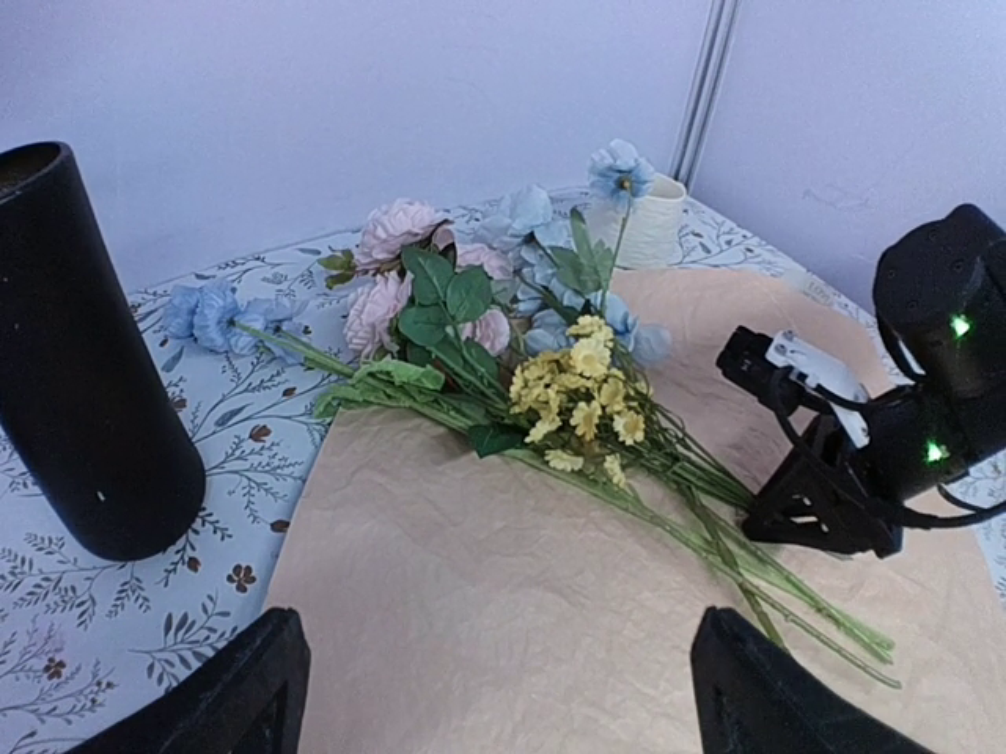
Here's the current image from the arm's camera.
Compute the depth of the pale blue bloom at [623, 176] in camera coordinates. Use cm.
43.1 centimeters
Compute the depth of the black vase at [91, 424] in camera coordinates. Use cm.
18.8 centimeters
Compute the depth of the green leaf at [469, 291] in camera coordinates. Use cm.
35.7 centimeters
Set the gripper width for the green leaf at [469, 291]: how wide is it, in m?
0.030 meters
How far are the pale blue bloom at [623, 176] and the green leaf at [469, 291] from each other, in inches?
7.3 inches
